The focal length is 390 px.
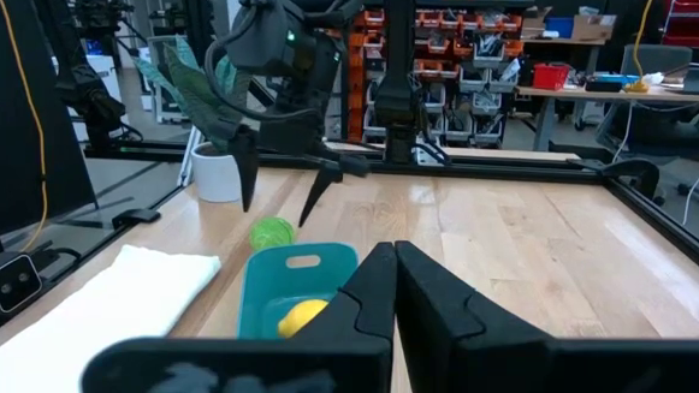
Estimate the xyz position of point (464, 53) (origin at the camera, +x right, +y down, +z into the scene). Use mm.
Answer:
(653, -808, 2177)

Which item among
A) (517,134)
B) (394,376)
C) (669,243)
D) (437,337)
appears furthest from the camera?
(517,134)

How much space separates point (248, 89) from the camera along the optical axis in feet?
2.074

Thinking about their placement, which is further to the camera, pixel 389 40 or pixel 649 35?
pixel 649 35

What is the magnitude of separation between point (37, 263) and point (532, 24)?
3.750m

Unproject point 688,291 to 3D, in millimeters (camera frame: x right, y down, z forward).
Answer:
(370, 104, 418)

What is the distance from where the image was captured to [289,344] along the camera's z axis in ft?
0.114

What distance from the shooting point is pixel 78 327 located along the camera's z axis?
354 millimetres

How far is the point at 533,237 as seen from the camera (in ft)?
1.718

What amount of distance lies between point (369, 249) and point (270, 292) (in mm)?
156

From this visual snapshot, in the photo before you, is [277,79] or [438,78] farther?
[438,78]

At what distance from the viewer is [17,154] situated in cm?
212.1

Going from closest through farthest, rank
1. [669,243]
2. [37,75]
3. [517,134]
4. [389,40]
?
[669,243] < [389,40] < [37,75] < [517,134]

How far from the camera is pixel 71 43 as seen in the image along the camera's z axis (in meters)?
0.714

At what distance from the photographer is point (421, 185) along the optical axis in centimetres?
68.6

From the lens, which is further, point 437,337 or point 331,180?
point 331,180

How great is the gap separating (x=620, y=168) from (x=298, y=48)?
0.615 meters

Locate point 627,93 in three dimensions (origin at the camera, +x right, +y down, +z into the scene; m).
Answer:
(1.569, -0.584, 2.153)

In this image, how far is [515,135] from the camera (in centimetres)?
333.7

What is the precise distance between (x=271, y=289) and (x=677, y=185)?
356.1 cm

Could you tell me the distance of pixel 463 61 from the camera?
220.3 centimetres

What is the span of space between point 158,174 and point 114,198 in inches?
17.38

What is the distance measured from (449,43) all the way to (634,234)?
1.941 m
